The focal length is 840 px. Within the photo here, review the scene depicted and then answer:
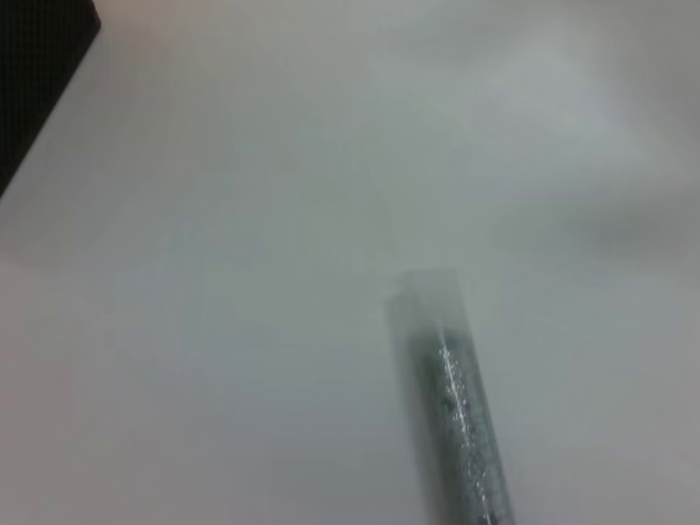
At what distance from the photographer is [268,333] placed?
21.1cm

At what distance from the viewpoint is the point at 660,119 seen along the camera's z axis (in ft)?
0.77

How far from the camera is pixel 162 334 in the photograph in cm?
20.9

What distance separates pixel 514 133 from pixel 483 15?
3.6cm

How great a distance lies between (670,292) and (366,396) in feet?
0.27

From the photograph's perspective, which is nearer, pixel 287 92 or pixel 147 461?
pixel 147 461

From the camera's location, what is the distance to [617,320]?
0.22 metres

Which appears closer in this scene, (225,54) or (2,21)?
(2,21)

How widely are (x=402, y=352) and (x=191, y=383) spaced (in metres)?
0.05

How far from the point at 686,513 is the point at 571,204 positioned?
8.0 centimetres

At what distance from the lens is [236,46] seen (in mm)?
231

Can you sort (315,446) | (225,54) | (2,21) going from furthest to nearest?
(225,54) > (315,446) > (2,21)

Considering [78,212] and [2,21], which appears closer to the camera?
[2,21]

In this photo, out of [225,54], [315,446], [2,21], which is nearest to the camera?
[2,21]

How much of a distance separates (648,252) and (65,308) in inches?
5.88

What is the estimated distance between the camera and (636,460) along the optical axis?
0.691 ft

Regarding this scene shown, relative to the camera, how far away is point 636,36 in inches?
9.45

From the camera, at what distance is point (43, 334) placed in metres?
0.21

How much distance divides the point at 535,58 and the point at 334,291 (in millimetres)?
87

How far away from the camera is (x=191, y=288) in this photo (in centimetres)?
21.2

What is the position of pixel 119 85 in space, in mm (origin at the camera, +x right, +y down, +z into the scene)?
(-62, -48, 225)

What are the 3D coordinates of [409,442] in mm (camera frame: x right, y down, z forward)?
(14, 44, 207)

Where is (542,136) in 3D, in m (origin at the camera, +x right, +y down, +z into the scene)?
(0.052, -0.034, 0.230)
